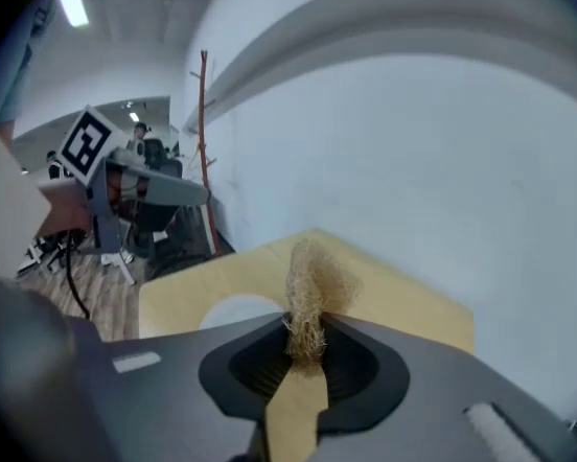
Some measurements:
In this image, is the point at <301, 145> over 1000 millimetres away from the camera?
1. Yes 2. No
2
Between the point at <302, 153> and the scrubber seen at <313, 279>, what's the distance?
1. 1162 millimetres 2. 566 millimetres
2
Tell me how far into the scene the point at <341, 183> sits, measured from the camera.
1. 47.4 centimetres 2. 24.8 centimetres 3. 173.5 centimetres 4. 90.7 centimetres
1
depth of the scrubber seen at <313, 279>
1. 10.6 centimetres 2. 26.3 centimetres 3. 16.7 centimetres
1
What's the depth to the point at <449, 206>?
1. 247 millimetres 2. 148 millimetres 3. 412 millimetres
1
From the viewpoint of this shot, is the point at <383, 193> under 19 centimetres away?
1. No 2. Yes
1
